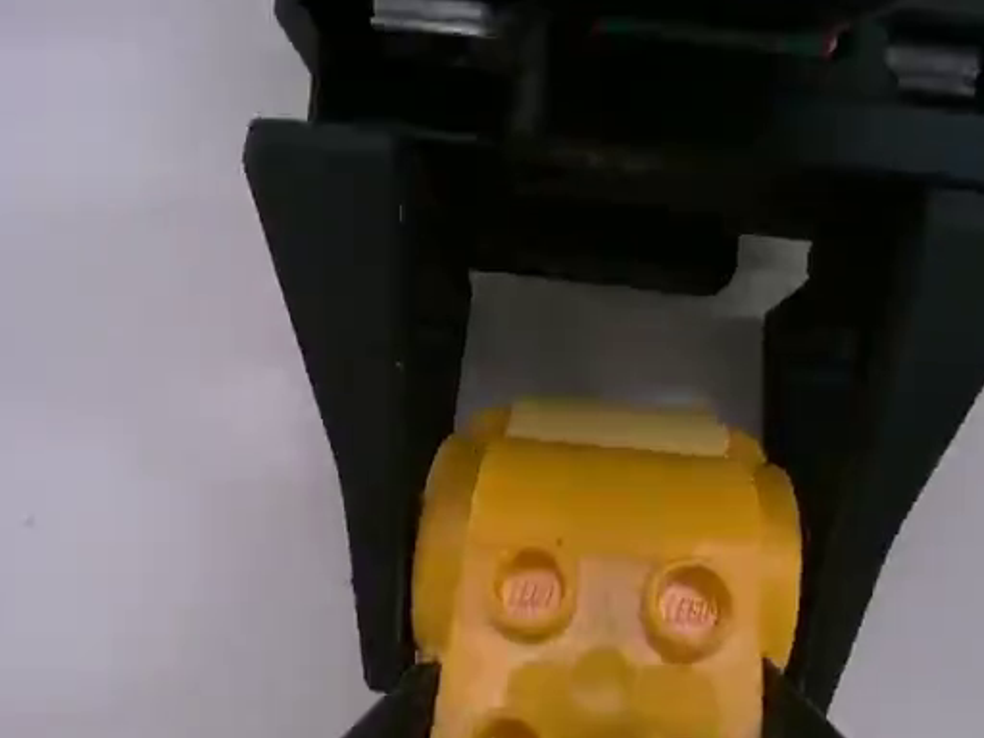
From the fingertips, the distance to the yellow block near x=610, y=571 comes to 2.5 cm.
